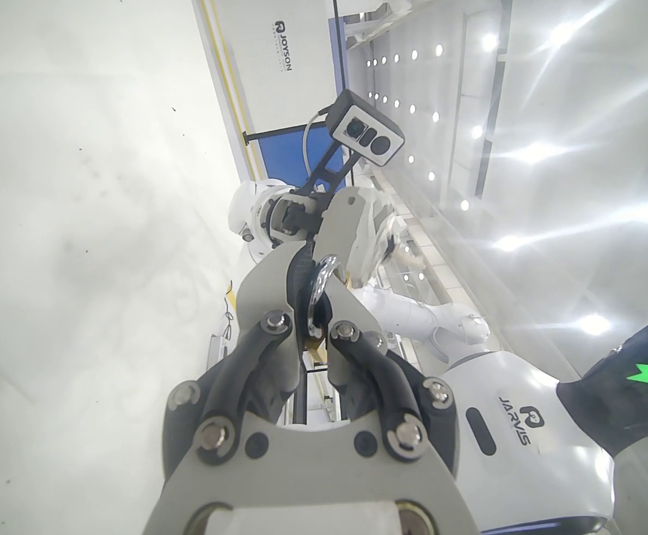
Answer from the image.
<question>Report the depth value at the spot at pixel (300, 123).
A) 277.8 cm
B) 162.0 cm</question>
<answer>A)</answer>
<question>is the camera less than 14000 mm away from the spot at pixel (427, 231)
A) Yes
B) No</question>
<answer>A)</answer>
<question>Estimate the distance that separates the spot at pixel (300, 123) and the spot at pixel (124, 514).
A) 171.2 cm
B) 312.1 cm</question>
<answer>B)</answer>
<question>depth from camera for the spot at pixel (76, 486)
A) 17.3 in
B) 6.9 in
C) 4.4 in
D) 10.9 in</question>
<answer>B)</answer>
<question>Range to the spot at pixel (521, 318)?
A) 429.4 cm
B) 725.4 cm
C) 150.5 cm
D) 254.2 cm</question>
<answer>A)</answer>
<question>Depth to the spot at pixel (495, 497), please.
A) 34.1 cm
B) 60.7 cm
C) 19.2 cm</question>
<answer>A)</answer>
